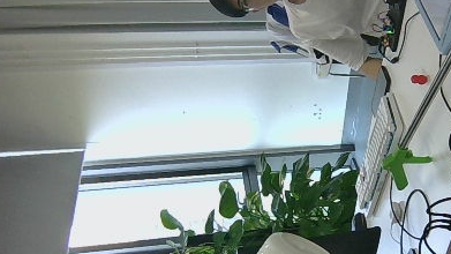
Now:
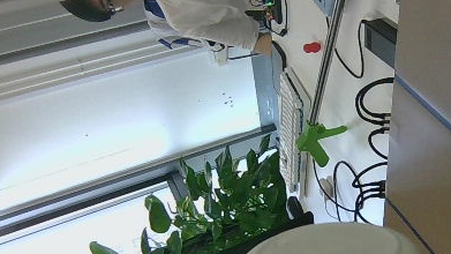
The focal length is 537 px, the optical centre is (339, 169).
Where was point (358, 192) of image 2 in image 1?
[427, 220]
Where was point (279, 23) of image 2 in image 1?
[393, 51]
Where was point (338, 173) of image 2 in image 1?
[412, 200]
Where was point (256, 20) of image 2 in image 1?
[370, 44]
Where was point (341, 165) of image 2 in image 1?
[417, 193]
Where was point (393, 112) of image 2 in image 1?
out of view
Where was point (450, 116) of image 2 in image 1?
out of view
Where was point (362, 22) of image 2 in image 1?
out of view
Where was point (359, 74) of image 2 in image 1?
out of view
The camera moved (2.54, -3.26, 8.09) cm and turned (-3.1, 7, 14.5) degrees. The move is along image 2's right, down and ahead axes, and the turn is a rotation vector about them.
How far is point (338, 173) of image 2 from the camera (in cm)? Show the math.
In image 1: (412, 200)
Lens distortion: small
Corrected for the turn = (412, 200) rotated by (3.1, -7, -14.5) degrees = (348, 160)
Shift in y = 160 − 173 = -13 px
Pixels from centre = 160 − 169 = -9 px
Depth = (focal length × move down − pixels from centre × move ahead) / shift = (537 × (-3.26) − (-9) × 8.09) / (-13) = (-1750.62 − (-72.81)) / (-13) = -1677.81 / (-13) = 129.1 cm
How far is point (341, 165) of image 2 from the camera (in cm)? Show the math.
In image 1: (417, 193)
Lens distortion: small
Corrected for the turn = (417, 193) rotated by (3.1, -7, -14.5) degrees = (351, 152)
Shift in y = 152 − 165 = -13 px
Pixels from centre = 152 − 169 = -17 px
Depth = (focal length × move down − pixels from centre × move ahead) / shift = (537 × (-3.26) − (-17) × 8.09) / (-13) = (-1750.62 − (-137.53)) / (-13) = -1613.09 / (-13) = 124.1 cm
